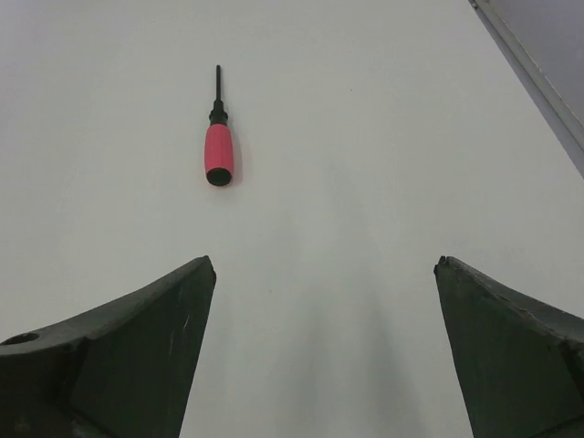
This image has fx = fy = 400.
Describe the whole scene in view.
A red and black screwdriver lies on a plain, pale surface, with its dark shaft pointing toward the top of the photo. Two dark gripper fingers reach in from the lower left and lower right corners. A grey strip runs along the edge of the surface at the upper right.
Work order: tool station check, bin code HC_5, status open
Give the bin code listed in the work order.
The bin code is HC_5.
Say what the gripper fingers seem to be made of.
Dark plastic or rubber
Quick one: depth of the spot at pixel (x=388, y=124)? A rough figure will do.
It's roughly 35 centimetres from the lens.
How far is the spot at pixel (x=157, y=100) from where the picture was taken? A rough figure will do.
Roughly 38 centimetres.
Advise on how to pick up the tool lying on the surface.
Grip it across the thick handle.
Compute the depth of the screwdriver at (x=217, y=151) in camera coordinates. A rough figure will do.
31 centimetres or so.
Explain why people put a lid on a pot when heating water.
A lid traps heat and steam, so the water boils sooner.
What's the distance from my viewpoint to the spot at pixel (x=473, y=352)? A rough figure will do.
11 centimetres or so.
